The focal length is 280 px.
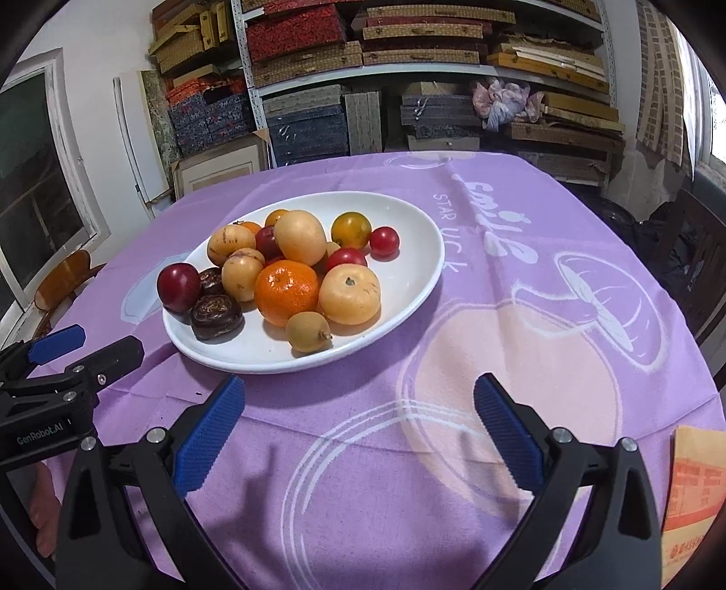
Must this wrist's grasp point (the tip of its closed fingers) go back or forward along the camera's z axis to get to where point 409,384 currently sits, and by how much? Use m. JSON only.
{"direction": "forward", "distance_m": 0.035}

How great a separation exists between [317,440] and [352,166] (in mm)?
536

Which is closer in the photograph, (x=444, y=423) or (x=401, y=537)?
(x=401, y=537)

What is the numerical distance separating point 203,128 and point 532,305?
173.9 centimetres

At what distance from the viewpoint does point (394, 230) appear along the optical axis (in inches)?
9.64

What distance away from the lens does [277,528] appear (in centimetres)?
10.4

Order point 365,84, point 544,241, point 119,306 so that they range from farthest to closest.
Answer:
point 365,84 → point 119,306 → point 544,241

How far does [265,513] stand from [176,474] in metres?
0.089

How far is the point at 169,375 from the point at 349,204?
26.0cm

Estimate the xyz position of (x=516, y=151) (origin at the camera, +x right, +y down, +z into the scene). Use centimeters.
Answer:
(74.1, -69.2, 102.0)

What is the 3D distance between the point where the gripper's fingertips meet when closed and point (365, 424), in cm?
4.0

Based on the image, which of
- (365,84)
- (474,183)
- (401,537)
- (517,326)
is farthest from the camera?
(365,84)

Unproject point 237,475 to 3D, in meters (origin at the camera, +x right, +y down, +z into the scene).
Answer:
(-0.071, 0.103, 0.128)

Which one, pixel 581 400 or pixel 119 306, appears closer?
pixel 581 400

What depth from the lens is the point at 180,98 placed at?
1.059 meters

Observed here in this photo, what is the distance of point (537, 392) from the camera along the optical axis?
0.465ft

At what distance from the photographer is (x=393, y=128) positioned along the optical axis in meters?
1.198

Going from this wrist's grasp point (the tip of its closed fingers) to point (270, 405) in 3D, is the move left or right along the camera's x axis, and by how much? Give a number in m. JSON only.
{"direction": "left", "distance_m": 0.058}

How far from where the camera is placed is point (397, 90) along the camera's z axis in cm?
106.9

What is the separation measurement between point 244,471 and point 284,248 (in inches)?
6.23

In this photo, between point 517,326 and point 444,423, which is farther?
point 517,326

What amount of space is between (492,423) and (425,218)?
199 mm

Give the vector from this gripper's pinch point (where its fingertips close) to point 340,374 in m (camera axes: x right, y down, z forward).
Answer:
(-0.013, 0.012, 0.047)

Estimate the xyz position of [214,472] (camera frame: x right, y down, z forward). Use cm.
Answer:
(-8.7, 10.6, 12.9)

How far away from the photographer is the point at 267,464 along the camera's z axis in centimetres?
13.4

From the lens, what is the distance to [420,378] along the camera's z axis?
16.6cm

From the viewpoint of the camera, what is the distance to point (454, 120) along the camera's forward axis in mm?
1041
